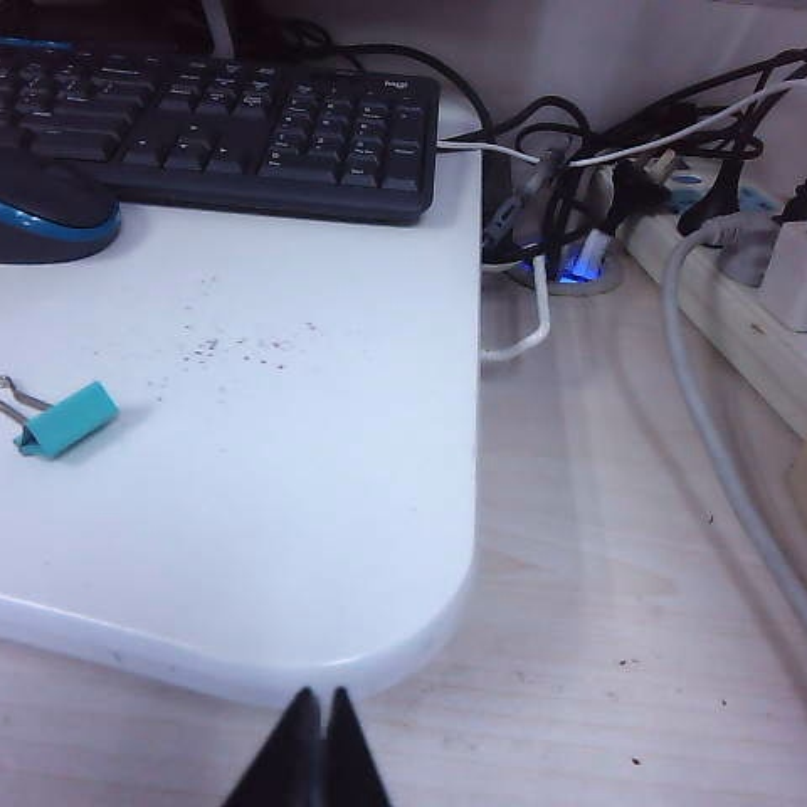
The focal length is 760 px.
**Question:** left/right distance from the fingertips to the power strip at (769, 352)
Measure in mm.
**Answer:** 176 millimeters right, more or less.

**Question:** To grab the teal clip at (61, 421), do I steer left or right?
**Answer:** Left.

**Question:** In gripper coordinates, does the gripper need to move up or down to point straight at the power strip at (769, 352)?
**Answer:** It's down in the gripper's frame.

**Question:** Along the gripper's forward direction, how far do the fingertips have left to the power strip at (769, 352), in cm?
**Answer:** 25.9 centimeters or so.

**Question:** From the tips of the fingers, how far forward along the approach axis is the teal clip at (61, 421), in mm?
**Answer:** 121 millimeters or so.

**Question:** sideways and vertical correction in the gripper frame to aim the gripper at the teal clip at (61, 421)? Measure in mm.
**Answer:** It's 91 millimeters left and 39 millimeters down.

